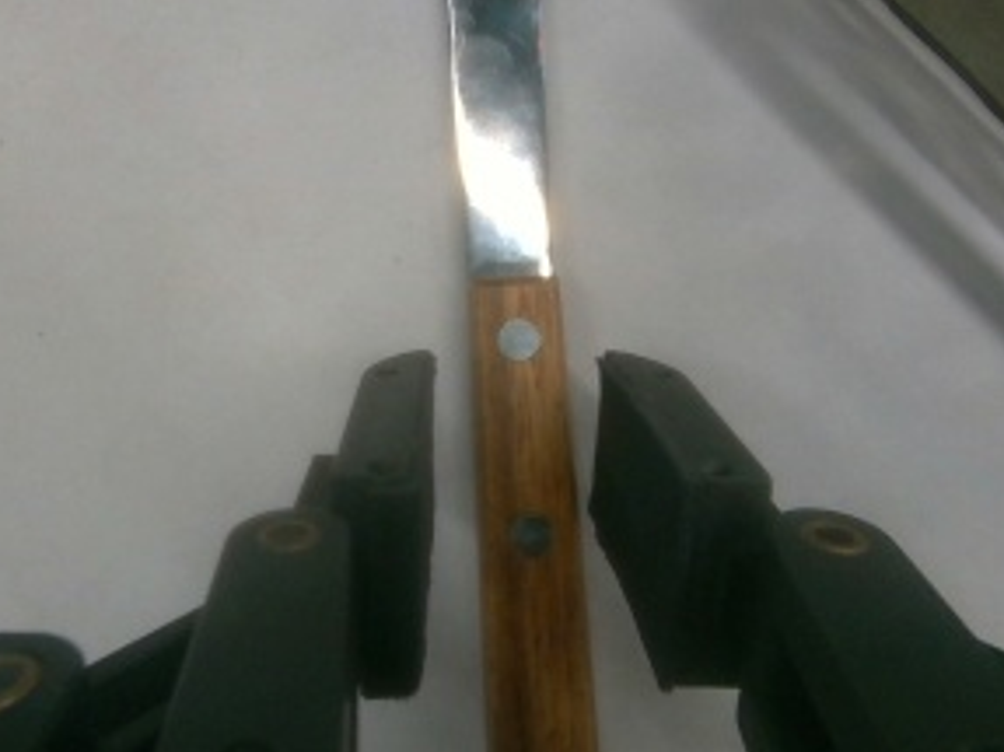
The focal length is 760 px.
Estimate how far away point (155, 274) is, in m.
0.123
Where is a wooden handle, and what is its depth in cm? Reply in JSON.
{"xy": [536, 652], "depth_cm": 10.2}
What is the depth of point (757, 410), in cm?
11.9
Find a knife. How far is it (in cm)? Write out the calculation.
Location: (533, 599)
Edges: (475, 363), (566, 357)
Size in pixels = sqrt((566 - 475)^2 + (363 - 357)^2) = 91 px
Real size: about 1.3 cm
Depth = focal length * real size / size in pixels = 760 * 1.3 / 91 = 10.9 cm
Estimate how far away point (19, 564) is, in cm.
12.0
